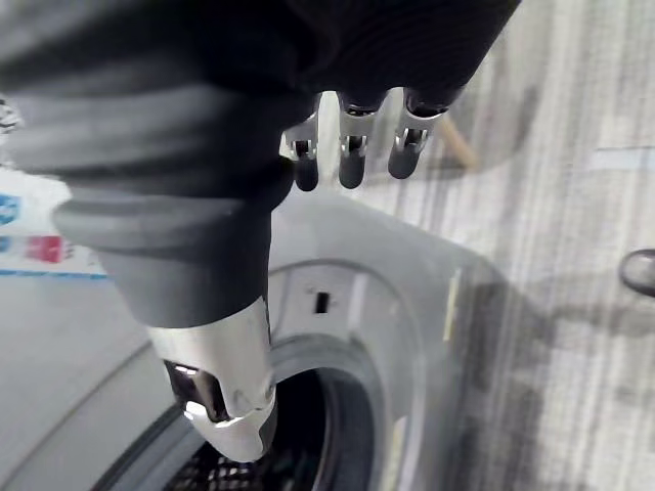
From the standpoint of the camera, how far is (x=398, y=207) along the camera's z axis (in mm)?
713

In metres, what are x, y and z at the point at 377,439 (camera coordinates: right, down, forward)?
(0.067, 0.209, 0.353)

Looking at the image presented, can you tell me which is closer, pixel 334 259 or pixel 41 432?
pixel 41 432

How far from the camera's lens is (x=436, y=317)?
440 mm

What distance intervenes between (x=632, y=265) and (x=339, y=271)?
0.486 metres

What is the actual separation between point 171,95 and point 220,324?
44 mm

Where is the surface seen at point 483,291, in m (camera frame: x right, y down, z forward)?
(0.308, 0.064, 0.577)

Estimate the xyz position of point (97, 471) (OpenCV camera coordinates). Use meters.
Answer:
(-0.104, 0.101, 0.145)

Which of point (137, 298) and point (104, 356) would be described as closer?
point (137, 298)

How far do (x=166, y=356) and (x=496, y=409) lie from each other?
632mm

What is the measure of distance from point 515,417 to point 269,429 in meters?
0.595

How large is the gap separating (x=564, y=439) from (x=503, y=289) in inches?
9.64

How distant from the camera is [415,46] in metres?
0.063

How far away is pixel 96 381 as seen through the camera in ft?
0.460

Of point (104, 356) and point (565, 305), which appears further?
point (565, 305)

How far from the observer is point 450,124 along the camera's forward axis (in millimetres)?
656

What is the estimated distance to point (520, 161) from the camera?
1.851 ft

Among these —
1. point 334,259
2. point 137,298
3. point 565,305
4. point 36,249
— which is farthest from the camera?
point 565,305

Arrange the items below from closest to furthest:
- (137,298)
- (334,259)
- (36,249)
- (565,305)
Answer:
(137,298), (36,249), (334,259), (565,305)

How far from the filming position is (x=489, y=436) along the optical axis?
0.541 metres

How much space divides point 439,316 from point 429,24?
441 mm

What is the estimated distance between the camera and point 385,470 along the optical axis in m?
0.374

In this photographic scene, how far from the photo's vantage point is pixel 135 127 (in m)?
0.045
